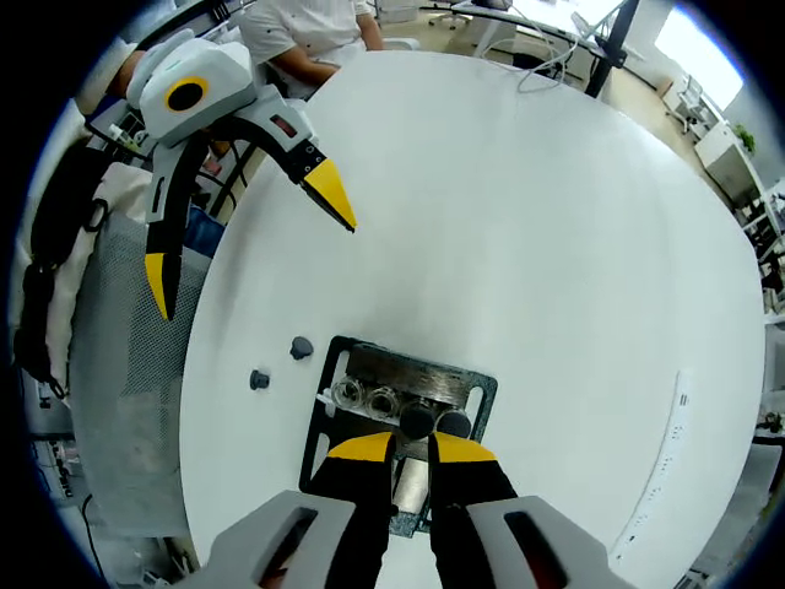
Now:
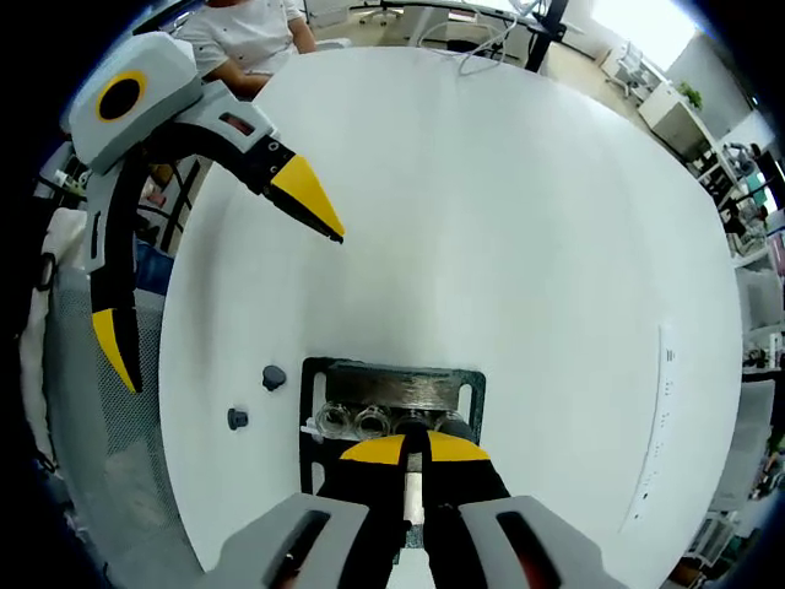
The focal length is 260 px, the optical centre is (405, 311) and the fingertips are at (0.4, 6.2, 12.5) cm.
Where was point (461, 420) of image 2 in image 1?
[466, 417]
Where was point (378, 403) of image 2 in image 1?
[392, 385]
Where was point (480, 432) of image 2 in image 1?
[483, 433]
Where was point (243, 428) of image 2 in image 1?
[263, 389]
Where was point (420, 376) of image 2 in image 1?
[435, 368]
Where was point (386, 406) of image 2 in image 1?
[399, 390]
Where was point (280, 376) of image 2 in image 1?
[308, 347]
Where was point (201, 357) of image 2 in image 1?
[235, 320]
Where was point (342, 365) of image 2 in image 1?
[366, 346]
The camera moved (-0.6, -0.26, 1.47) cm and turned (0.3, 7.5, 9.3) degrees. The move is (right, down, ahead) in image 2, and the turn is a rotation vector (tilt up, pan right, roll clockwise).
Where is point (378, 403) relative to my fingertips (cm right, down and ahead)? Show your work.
Same point in image 1: (392, 385)
Lens distortion: too large to triangulate
Depth ≈ 14.1 cm
Right of the camera ≈ -1.5 cm
Down from the camera ≈ 5.2 cm
From the fingertips = (right, down, depth) - fingertips = (-1.5, 5.2, 14.1) - (0.4, 6.2, 12.5) = (-1.9, -1.0, 1.6) cm
Between the fingers? no
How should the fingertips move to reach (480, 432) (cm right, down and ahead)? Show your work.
Same point in image 1: (483, 433)
Lens distortion: too large to triangulate
Depth ≈ 17.9 cm
Right of the camera ≈ 5.7 cm
Down from the camera ≈ 9.3 cm
From the fingertips = (right, down, depth) - fingertips = (5.7, 9.3, 17.9) - (0.4, 6.2, 12.5) = (5.3, 3.1, 5.4) cm
Between the fingers? no
